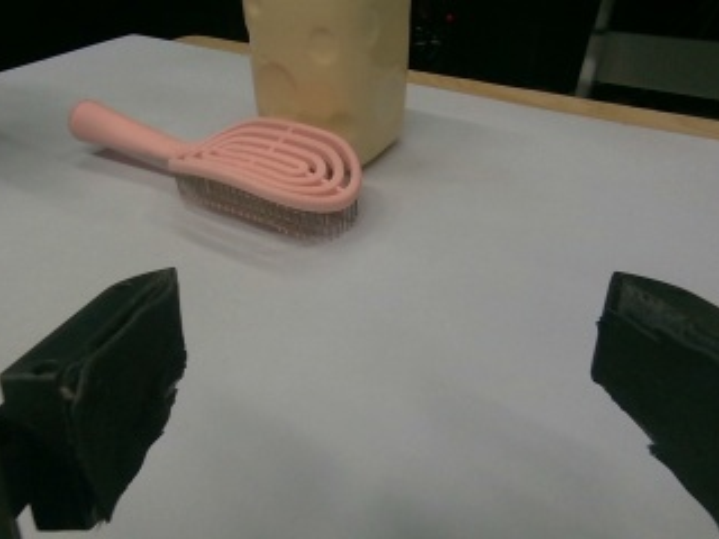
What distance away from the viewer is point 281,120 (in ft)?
1.01

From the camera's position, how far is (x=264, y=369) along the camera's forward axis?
197mm

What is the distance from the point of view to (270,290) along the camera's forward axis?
0.23m

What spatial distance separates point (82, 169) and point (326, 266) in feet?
0.69

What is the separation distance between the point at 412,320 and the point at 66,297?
0.17m

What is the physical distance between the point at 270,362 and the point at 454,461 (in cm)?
8.1

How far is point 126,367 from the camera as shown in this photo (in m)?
0.07

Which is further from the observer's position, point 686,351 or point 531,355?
point 531,355

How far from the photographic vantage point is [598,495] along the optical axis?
15.8 centimetres

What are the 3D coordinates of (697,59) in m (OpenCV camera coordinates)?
(0.968, -0.603, 1.433)

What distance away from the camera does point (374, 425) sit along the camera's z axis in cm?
17.7

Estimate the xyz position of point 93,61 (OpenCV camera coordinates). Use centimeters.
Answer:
(-30.6, -23.9, 54.4)

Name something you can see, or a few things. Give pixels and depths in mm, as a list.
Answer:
- hairbrush (257,169): 264 mm
- cup (331,68): 273 mm

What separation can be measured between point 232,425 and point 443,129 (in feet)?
0.93

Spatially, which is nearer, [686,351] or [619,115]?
[686,351]

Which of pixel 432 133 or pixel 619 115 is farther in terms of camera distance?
pixel 619 115

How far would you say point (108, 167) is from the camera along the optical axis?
1.106 ft

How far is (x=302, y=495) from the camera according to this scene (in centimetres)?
15.7
